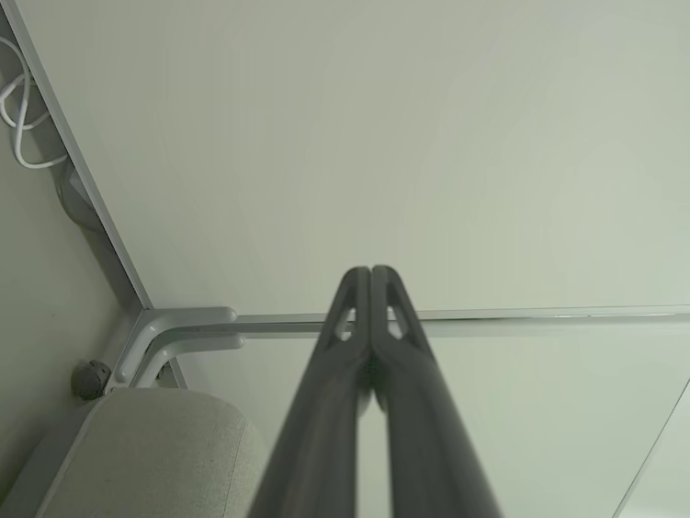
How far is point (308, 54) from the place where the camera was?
0.60 metres

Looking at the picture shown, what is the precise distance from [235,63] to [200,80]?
57mm

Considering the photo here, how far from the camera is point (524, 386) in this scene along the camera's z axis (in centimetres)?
100.9

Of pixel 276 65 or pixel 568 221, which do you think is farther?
pixel 568 221

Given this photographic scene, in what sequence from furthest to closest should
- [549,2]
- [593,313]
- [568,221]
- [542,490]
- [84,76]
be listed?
[542,490], [593,313], [568,221], [84,76], [549,2]

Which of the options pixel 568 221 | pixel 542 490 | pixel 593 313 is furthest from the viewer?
pixel 542 490

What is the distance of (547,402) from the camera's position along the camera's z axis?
1.04 metres

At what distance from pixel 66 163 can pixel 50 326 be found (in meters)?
0.27

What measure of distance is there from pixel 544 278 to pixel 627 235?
0.529ft

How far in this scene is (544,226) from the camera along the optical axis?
2.454 feet

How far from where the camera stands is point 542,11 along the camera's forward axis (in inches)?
21.40

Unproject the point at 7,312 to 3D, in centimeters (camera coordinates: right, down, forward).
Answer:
(-48.1, 7.6, 67.3)

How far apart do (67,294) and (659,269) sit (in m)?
1.06

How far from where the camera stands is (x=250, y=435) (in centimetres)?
69.1

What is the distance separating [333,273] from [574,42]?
534mm

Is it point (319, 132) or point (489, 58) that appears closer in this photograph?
point (489, 58)

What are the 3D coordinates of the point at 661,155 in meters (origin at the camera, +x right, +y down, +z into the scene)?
(0.494, -0.161, 0.652)

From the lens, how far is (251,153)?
69.9cm

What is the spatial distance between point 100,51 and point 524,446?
124.3 cm

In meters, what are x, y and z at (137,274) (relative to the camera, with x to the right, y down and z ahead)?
(-0.387, 0.029, 0.876)

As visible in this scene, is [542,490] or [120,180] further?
[542,490]

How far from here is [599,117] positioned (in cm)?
62.3

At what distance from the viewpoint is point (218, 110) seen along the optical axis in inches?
25.90
